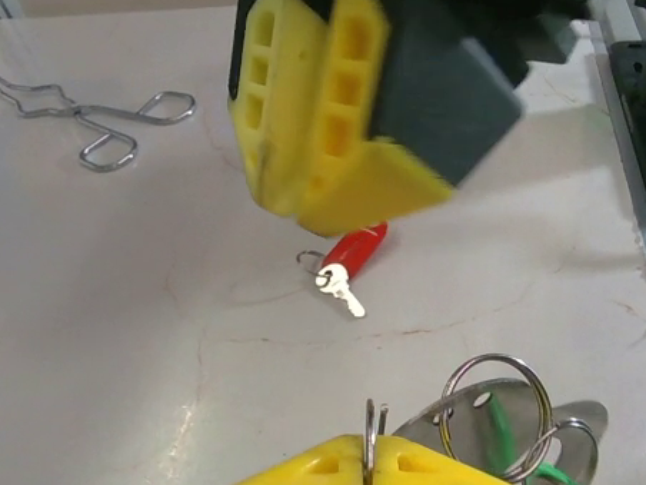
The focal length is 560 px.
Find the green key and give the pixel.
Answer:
[563, 481]

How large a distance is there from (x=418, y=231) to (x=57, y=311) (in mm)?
212

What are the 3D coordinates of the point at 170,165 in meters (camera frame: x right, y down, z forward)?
(-0.111, -0.056, 0.420)

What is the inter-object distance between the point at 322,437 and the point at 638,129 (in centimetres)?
27.9

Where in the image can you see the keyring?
[496, 409]

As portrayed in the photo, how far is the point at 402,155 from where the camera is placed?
134 millimetres

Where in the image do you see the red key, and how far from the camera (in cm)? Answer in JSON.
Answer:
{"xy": [356, 248], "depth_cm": 31.4}

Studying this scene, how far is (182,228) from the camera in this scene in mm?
366

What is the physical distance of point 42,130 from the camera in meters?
0.49

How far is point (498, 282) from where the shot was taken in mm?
291

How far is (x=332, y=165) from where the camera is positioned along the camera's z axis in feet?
0.47

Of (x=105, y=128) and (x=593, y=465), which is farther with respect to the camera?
(x=105, y=128)

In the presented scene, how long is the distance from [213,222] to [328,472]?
29.7cm

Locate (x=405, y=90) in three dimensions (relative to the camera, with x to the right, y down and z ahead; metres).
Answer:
(0.019, -0.034, 0.128)

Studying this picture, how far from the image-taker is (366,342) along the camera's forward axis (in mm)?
278

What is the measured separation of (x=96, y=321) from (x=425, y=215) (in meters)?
0.20

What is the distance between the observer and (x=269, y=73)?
16.3cm

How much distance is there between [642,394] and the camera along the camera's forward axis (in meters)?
0.23

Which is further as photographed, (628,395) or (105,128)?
(105,128)

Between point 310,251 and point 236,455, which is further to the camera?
point 310,251
